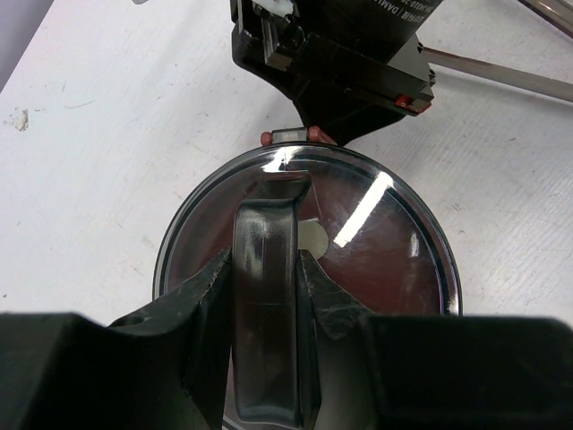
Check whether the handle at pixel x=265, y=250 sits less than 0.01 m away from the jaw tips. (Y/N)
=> N
